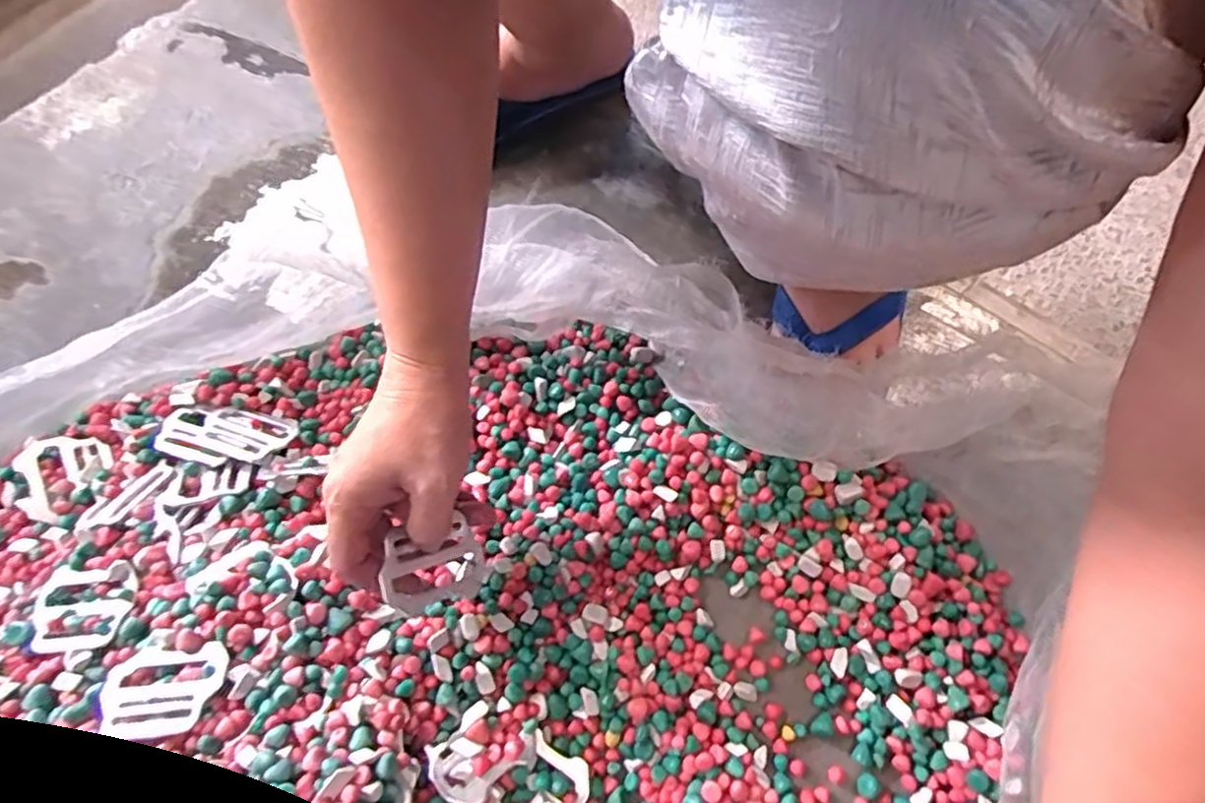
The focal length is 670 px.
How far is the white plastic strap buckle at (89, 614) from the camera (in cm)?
38.5
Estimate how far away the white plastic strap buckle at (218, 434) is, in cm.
45.3
